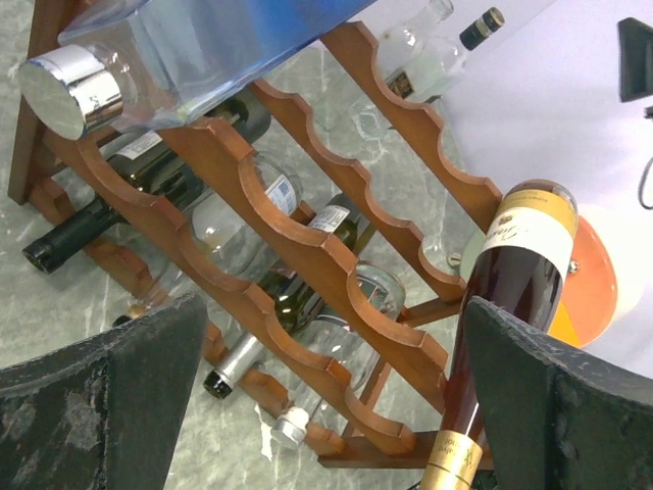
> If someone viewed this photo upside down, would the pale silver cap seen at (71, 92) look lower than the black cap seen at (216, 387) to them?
Yes.
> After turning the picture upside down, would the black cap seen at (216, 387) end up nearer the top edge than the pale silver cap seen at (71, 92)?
Yes.
